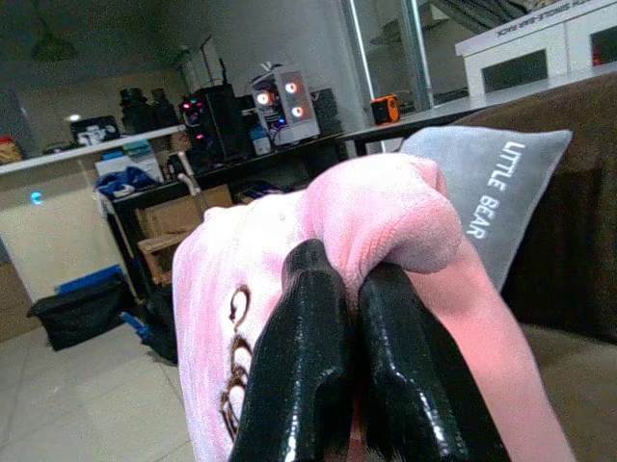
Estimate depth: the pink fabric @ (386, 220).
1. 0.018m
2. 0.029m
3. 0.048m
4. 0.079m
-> 4.
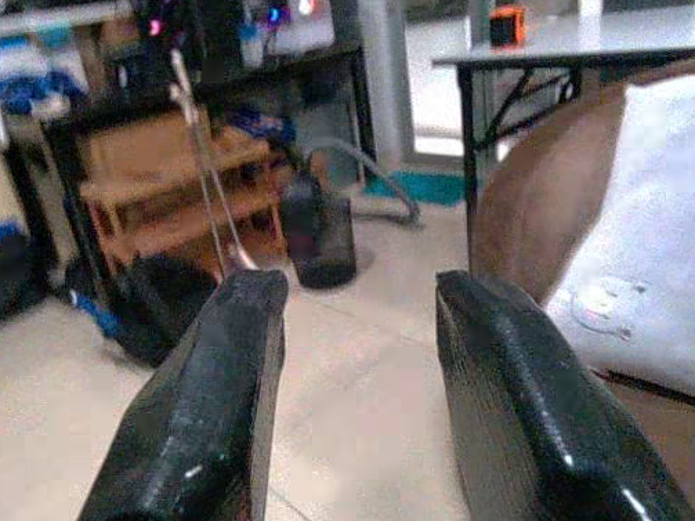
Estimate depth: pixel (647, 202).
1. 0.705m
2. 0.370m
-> 1.
